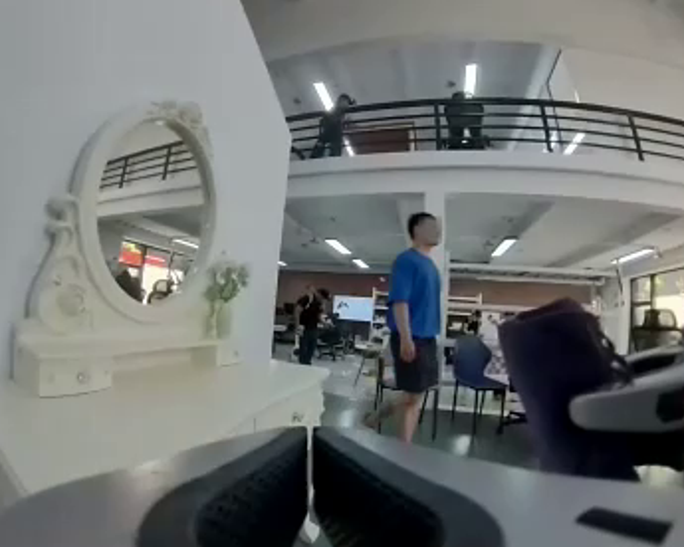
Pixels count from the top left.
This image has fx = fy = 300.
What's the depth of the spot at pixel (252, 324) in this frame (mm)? 1384 mm
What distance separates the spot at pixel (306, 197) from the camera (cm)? 370.0 cm
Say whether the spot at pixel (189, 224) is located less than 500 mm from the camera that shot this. No
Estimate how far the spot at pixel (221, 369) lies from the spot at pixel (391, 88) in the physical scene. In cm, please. 540.3 cm
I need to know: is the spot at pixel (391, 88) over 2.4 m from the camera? Yes
